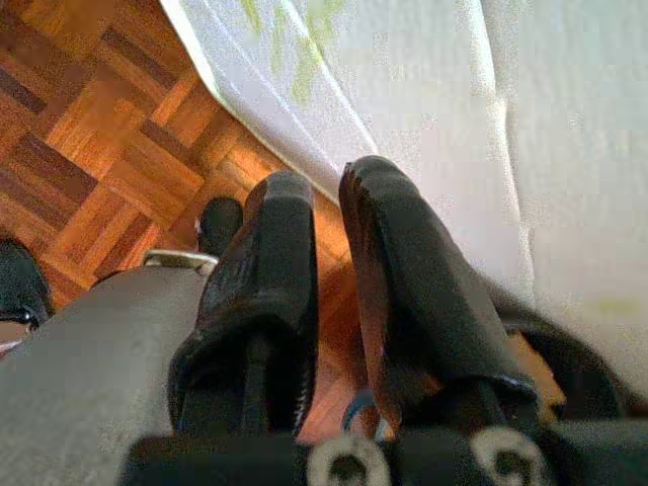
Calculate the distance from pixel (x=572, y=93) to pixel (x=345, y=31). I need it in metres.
0.105 metres

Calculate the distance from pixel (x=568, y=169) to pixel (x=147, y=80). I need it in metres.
0.746 metres

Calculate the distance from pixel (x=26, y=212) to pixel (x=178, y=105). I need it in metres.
0.339 metres

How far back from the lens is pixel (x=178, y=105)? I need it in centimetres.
74.5 centimetres

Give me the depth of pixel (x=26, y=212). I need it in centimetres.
74.5 centimetres

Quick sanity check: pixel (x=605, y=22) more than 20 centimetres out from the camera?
no

